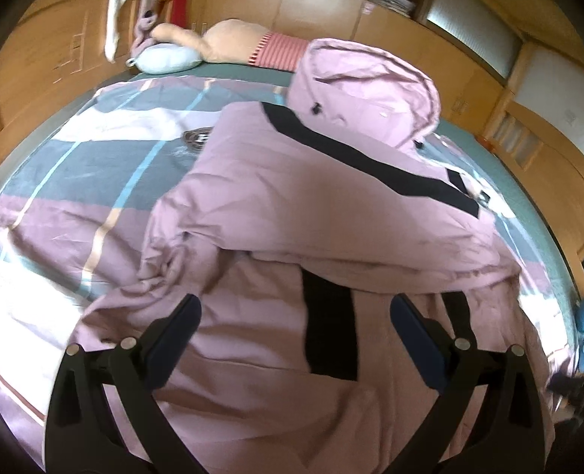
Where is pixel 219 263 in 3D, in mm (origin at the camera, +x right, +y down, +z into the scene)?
(-57, 21, 176)

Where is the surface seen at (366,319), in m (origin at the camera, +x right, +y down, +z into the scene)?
(0.063, 0.070, 0.181)

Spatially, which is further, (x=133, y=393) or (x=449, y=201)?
(x=449, y=201)

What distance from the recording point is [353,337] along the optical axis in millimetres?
168

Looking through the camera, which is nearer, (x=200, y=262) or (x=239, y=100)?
(x=200, y=262)

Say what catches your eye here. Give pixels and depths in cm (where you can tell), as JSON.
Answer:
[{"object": "pink jacket", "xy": [294, 201], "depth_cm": 19.2}, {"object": "bed", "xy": [69, 171]}]

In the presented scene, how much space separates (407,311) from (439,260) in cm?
15.5

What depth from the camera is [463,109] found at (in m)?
0.991

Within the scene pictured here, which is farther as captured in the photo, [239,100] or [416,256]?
[239,100]

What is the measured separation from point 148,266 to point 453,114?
5.345 feet

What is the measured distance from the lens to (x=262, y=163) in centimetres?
20.1

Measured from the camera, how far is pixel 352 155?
0.257 m

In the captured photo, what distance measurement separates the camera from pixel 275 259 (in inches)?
7.58

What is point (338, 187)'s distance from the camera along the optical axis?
0.217 m

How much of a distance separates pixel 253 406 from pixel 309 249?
0.126 metres

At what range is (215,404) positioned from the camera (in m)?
0.112

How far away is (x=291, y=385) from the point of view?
133mm

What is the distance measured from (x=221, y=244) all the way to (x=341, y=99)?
1.109 feet
